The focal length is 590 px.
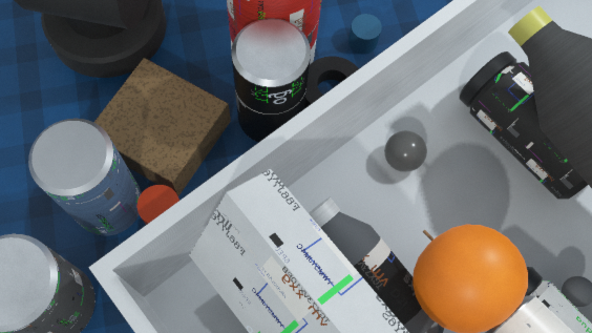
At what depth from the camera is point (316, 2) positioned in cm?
52.3

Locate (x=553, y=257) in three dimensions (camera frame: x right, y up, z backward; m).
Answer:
(0.240, -0.086, -0.559)

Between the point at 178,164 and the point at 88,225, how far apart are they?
9.7cm

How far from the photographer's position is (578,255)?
0.56 metres

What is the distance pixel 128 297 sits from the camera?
0.41 meters

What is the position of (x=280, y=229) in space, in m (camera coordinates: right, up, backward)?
(-0.010, -0.041, -0.378)

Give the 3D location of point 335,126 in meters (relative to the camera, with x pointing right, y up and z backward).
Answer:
(0.034, 0.035, -0.525)

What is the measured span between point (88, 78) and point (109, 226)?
17.9 centimetres

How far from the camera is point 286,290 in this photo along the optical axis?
0.37 meters

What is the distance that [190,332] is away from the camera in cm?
51.7

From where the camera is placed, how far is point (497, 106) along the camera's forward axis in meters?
0.56

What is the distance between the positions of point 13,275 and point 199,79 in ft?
0.92

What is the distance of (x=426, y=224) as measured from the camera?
566 mm

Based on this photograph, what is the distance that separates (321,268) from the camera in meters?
0.37

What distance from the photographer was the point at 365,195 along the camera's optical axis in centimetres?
57.4
